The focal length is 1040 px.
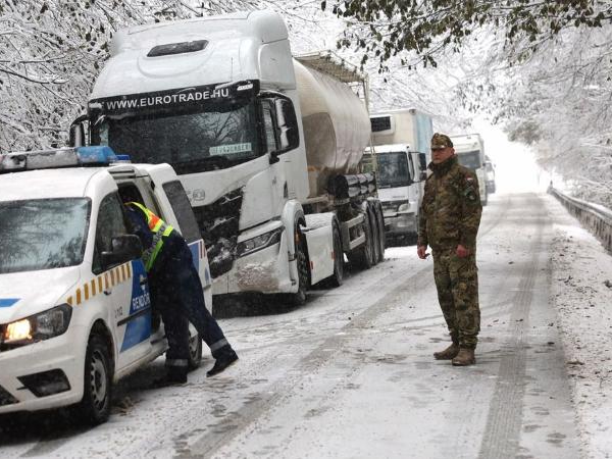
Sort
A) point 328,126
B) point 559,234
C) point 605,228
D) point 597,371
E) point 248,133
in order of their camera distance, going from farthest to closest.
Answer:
1. point 559,234
2. point 605,228
3. point 328,126
4. point 248,133
5. point 597,371

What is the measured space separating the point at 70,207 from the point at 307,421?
2312 mm

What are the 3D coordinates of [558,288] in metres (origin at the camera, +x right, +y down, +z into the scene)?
(3.49, 0.81, 14.54)

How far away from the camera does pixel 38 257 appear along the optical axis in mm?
7055

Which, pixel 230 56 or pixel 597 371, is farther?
pixel 230 56

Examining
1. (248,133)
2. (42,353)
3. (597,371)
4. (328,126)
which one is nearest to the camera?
(42,353)

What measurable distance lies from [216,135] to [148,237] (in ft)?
15.0

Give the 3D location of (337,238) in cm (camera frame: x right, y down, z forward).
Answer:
(47, 13, 1589)

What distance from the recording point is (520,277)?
1625cm

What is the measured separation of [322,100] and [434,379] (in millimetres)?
8327

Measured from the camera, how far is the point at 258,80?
41.5 ft

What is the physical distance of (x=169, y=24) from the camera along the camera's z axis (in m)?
13.7

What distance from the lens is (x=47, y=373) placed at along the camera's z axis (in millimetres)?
6369

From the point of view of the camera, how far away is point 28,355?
20.5 ft

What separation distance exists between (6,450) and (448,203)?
4176 millimetres

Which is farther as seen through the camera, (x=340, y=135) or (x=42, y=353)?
(x=340, y=135)

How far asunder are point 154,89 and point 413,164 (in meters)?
12.7

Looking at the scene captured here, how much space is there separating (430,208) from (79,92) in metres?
7.07

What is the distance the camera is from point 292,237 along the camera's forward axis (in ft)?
43.2

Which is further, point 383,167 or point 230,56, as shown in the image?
point 383,167

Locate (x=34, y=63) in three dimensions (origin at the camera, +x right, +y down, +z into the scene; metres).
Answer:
(-3.42, -2.08, 13.07)

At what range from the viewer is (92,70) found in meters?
14.1

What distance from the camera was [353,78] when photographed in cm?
2007
